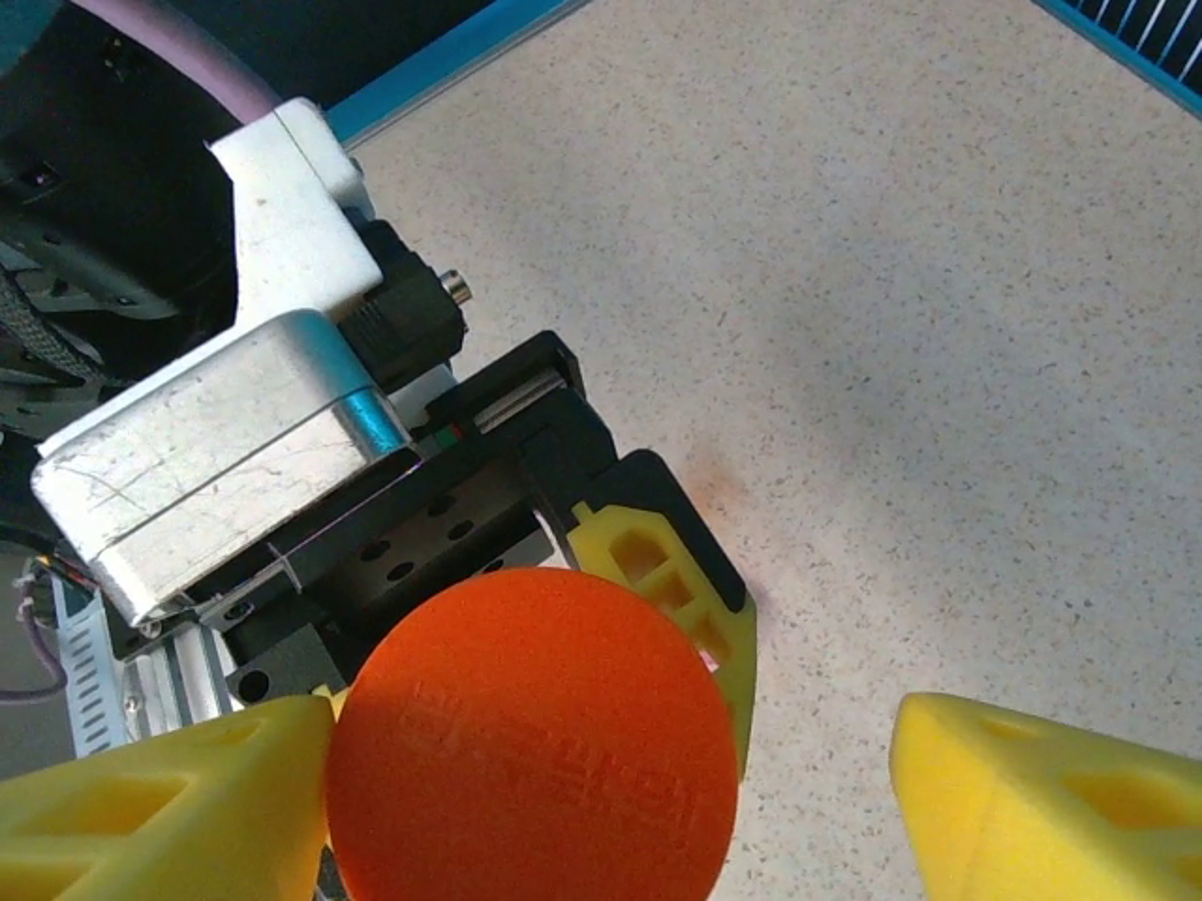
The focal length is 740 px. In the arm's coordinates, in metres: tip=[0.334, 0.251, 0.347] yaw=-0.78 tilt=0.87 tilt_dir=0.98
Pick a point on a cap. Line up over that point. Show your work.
Cap: at (532, 751)
Spot straight below the gripper: (614, 730)
Error right in the image: about -0.009 m
Error up in the image: about -0.003 m
Image right, in the arm's axes = (cos(yaw), sin(yaw)) = (cos(-0.78), sin(-0.78)) = (0.711, -0.703)
Image up, in the arm's axes = (-sin(yaw), cos(yaw)) = (0.703, 0.711)
Move = error right * image right + error up * image up = -0.009 * (0.711, -0.703) + (-0.003) * (0.703, 0.711) = (-0.009, 0.004) m
Goal = tip + move = (0.334, 0.251) + (-0.009, 0.004) = (0.325, 0.255) m
Distance to move = sqrt((-0.009)^2 + 0.004^2) = 0.010 m
Lined up before the move (within 0.02 m)? 0.010 < 0.02, so yes
